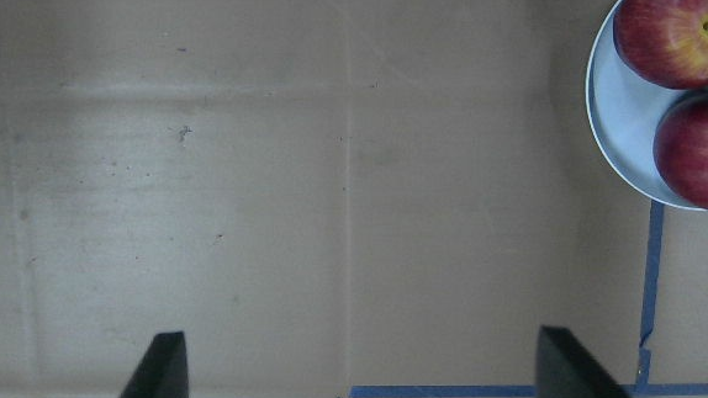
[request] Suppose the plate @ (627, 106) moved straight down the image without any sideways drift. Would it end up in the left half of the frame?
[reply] no
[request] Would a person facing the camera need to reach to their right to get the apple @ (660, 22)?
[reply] no
